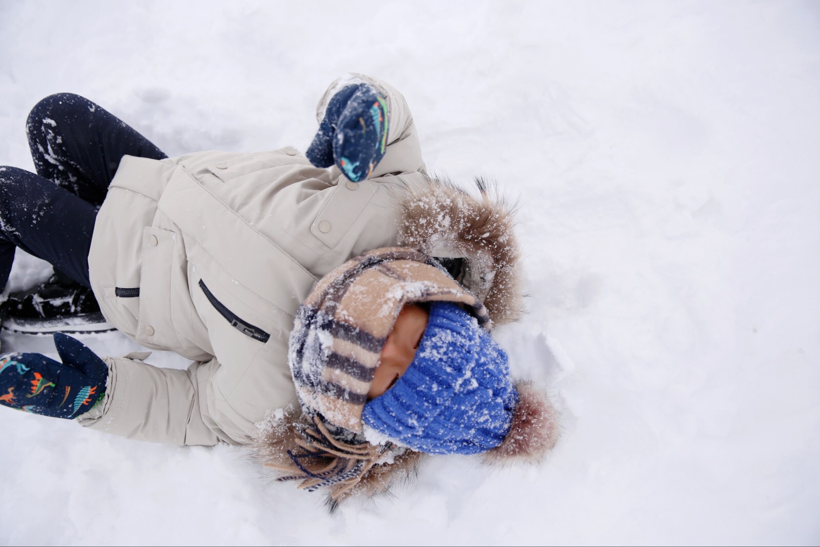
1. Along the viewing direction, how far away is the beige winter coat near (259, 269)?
approximately 69.0 centimetres
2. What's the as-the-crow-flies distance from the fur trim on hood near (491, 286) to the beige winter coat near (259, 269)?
approximately 33.6 centimetres
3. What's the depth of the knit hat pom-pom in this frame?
approximately 65.9 centimetres
